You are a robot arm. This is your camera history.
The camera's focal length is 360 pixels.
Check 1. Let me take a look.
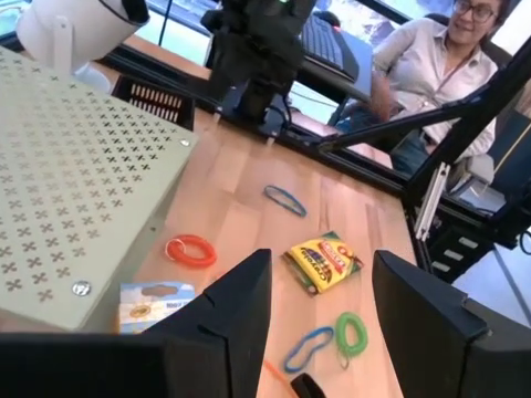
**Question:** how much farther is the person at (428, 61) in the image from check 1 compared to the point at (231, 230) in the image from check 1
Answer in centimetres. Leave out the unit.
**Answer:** 66.0

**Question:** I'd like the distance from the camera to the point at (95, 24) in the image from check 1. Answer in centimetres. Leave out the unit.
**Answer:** 47.1

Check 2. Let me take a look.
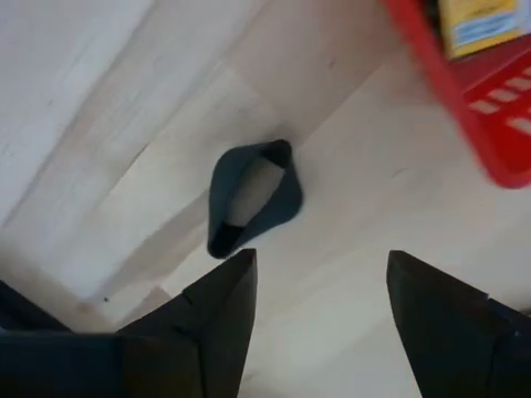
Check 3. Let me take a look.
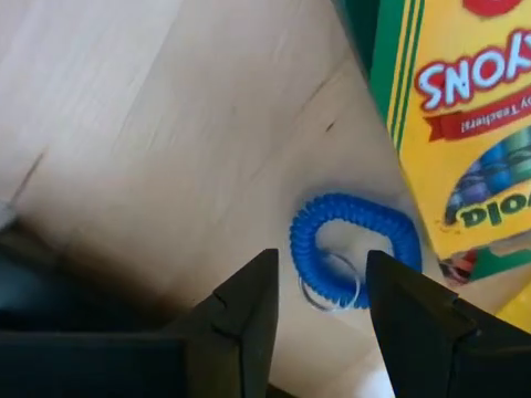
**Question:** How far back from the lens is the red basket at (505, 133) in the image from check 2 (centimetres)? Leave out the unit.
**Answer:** 9.6

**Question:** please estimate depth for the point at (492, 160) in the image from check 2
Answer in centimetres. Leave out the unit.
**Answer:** 9.3

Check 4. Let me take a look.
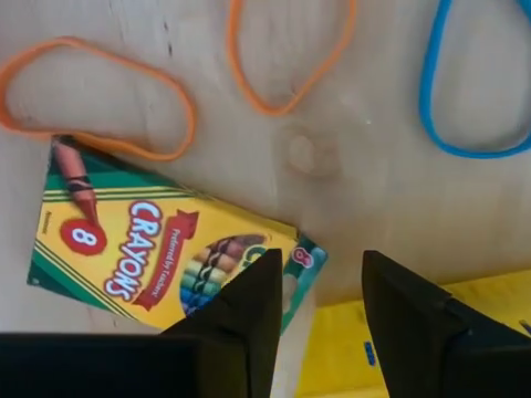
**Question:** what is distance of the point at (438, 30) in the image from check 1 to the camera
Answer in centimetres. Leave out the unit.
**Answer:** 112.4

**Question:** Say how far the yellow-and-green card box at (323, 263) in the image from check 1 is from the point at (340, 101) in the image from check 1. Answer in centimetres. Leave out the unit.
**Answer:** 47.6

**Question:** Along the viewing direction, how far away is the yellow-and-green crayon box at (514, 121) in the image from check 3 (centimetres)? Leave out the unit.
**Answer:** 9.8

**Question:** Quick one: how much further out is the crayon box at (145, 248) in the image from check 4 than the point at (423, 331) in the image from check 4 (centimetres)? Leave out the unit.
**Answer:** 8.3

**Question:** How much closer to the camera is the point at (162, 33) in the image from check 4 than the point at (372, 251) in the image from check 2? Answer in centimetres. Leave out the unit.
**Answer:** 4.3

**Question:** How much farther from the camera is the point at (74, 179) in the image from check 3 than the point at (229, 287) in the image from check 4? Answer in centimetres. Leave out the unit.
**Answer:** 6.0

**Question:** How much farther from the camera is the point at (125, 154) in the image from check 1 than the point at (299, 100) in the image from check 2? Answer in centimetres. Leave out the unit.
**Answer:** 14.9

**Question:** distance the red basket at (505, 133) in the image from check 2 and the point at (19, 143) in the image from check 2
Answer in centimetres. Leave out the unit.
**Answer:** 19.0

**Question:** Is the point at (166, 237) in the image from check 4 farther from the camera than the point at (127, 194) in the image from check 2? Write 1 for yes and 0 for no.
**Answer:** 0

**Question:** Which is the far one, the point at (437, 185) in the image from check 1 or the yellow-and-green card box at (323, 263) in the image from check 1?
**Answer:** point at (437, 185) in the image from check 1

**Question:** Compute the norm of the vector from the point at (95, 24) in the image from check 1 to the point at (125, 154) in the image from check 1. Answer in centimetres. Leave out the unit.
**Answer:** 27.7

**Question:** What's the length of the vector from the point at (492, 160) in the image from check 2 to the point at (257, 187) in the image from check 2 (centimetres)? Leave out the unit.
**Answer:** 8.5

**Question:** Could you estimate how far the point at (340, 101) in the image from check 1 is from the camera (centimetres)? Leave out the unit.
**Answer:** 82.1

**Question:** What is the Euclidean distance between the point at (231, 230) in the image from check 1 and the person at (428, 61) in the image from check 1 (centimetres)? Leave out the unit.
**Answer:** 100.3

